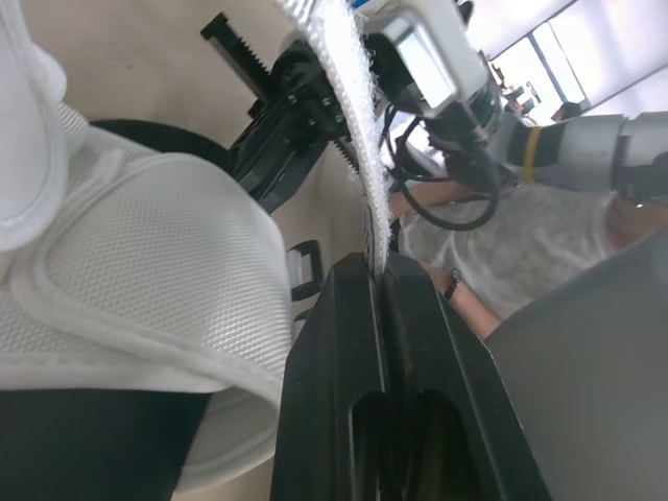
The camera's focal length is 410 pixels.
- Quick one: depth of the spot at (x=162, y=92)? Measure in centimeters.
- 23.9 cm
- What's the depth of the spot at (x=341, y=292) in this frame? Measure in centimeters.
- 7.2 cm
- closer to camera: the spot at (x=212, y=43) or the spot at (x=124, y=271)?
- The spot at (x=124, y=271)
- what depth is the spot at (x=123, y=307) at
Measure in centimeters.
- 9.6 cm
